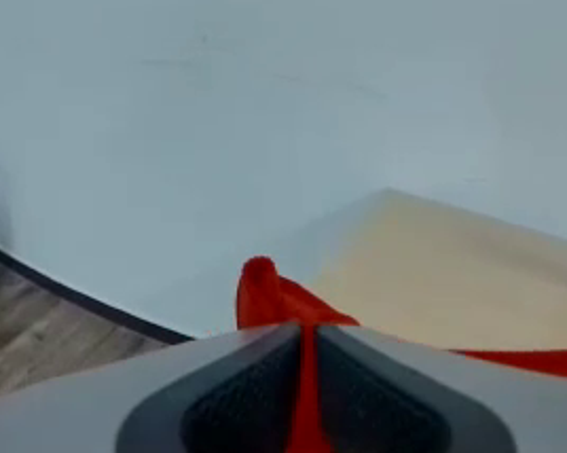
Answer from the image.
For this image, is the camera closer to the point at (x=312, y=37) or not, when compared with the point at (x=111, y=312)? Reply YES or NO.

YES

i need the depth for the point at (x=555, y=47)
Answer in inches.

20 in

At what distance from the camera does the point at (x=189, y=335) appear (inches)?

44 in

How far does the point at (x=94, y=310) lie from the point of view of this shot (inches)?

47 in

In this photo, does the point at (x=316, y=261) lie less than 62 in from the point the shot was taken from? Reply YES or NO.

YES

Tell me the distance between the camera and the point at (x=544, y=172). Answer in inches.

25 in

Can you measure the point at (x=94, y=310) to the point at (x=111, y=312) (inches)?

4 in

